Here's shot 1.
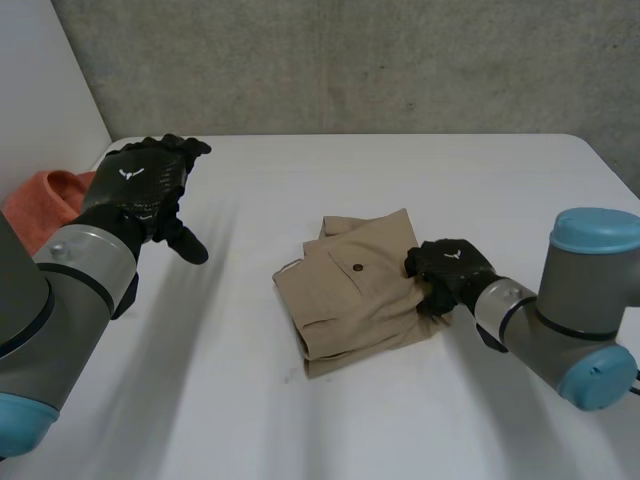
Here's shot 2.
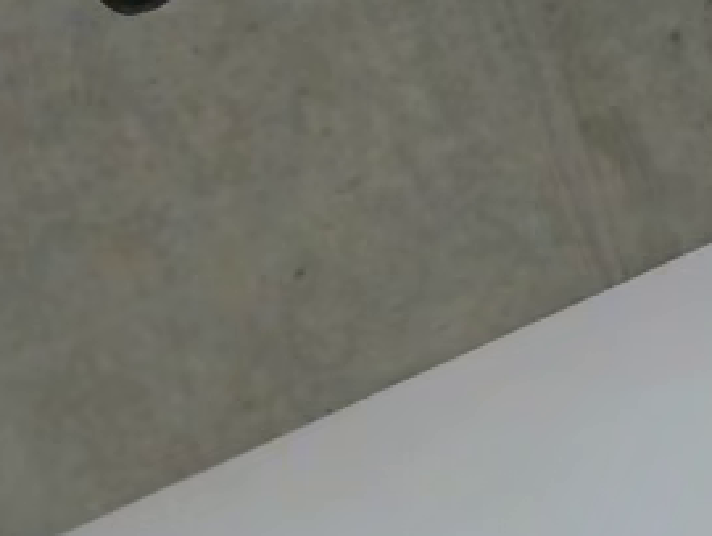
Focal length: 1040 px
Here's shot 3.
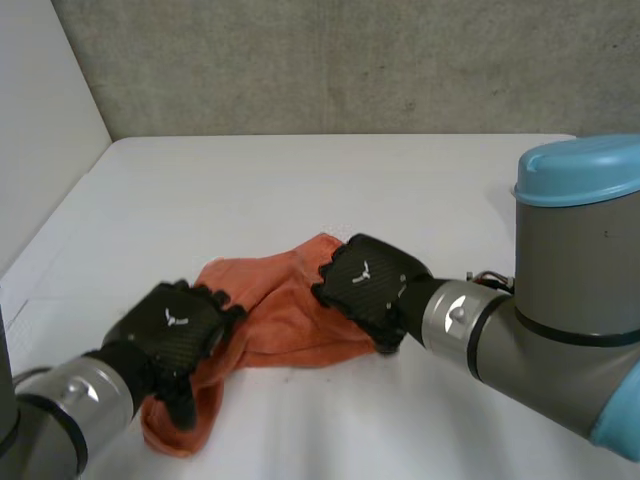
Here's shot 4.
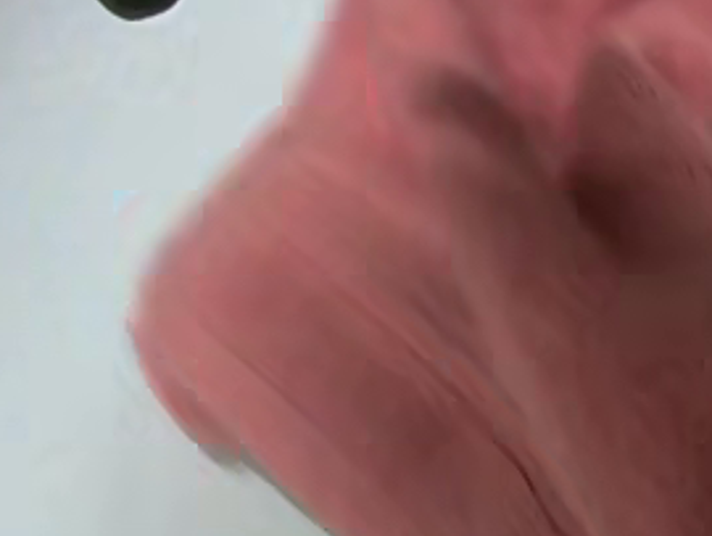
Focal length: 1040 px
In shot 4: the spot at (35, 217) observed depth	18.2 in.
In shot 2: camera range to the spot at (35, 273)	27.8 in.
